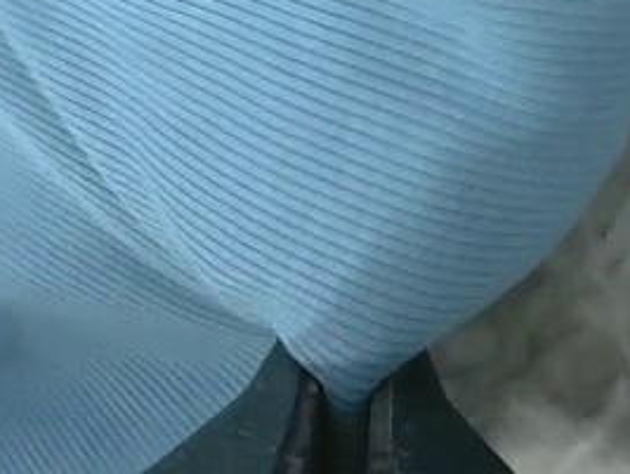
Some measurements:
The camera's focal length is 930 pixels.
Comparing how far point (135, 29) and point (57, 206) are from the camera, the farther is point (57, 206).
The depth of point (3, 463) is 192 millimeters.
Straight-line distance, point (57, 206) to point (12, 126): 18 millimeters.
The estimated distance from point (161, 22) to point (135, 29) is 6 millimeters.
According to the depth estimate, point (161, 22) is 147 millimeters from the camera.
